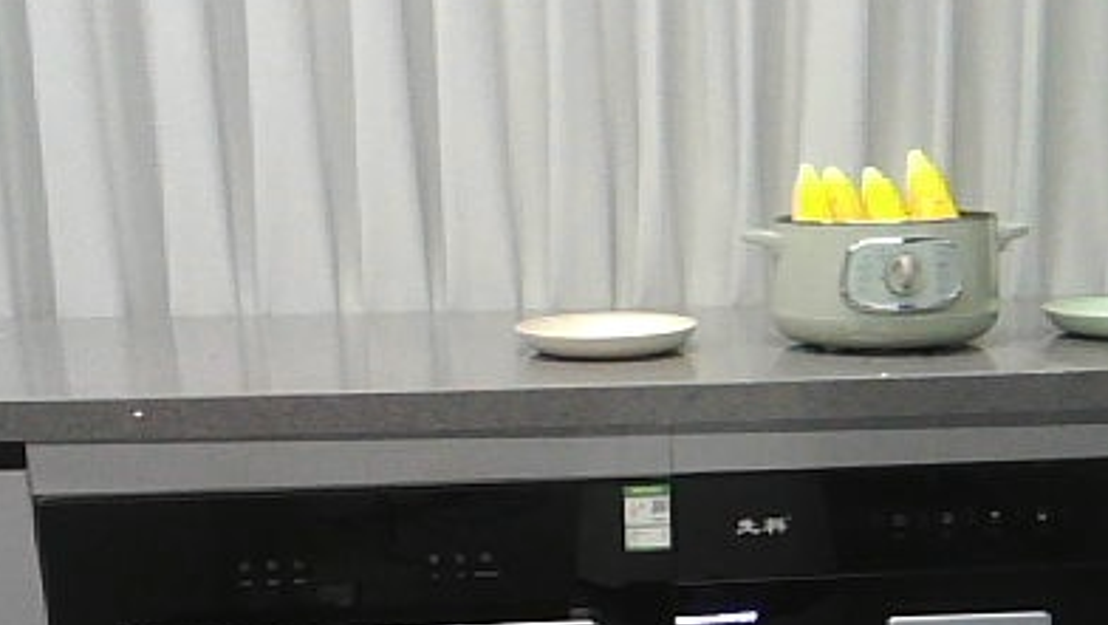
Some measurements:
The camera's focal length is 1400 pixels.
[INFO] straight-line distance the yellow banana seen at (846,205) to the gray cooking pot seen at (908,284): 14.1 cm
